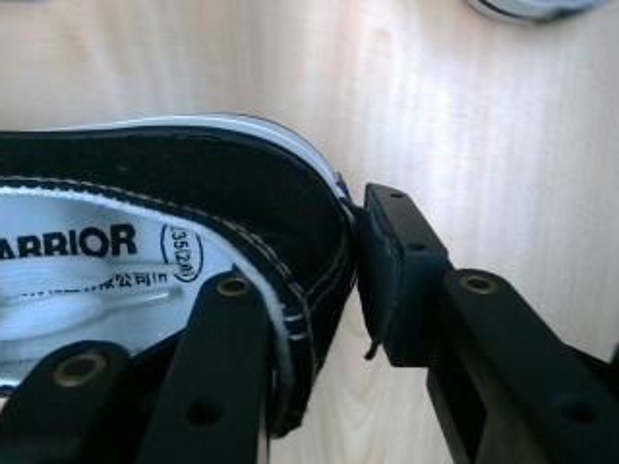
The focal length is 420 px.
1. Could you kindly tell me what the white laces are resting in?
Inside the black shoe
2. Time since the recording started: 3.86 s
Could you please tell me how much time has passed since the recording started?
3.86 s
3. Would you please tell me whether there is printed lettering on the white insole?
Yes, there is.
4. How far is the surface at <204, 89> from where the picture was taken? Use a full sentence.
Relative to the camera, the surface at <204, 89> sits at a depth of 17.1 centimeters.
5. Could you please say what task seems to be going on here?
The gripper seems to be grasping or releasing a black shoe by its heel.
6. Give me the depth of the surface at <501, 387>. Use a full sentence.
The z-distance from the camera to the surface at <501, 387> is 5.6 centimeters.
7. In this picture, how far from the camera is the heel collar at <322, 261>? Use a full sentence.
Relative to the camera, the heel collar at <322, 261> sits at a depth of 9.0 centimeters.
